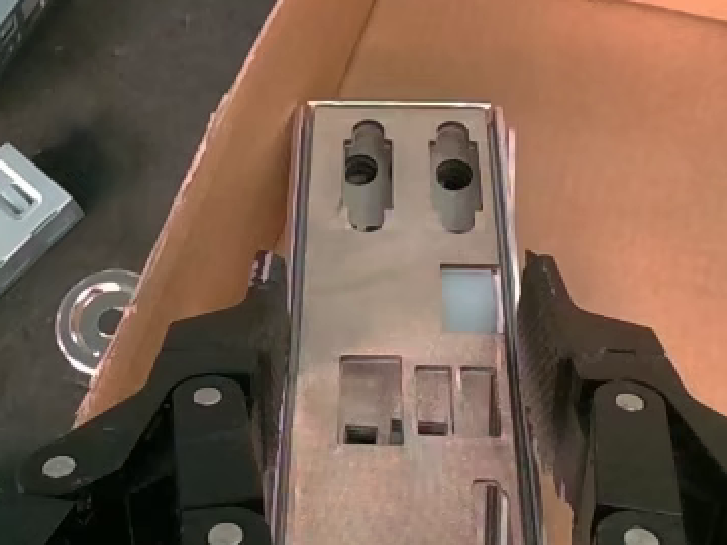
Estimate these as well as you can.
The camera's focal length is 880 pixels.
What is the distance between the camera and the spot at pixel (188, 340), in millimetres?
It's roughly 138 millimetres from the lens.
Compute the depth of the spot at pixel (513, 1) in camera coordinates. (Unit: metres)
0.287 metres from the camera.
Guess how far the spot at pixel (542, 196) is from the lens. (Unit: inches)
Approximately 10.1 inches.
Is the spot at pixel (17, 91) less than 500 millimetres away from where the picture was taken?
Yes
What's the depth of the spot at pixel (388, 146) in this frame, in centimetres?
About 19.6 centimetres from the camera.
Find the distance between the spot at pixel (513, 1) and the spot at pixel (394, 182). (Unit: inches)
It comes to 5.0 inches.
